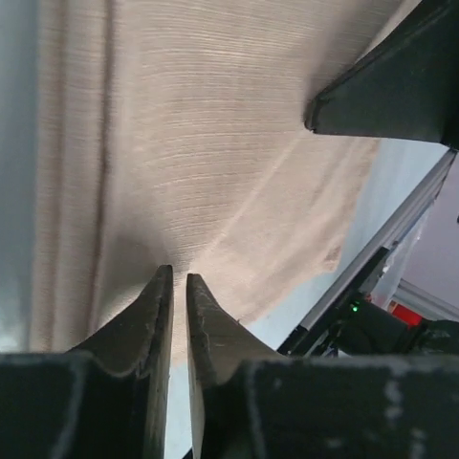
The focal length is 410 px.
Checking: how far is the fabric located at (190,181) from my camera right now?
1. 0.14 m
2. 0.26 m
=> 1
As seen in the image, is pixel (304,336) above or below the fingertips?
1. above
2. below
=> 2
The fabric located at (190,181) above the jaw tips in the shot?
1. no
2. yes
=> 2
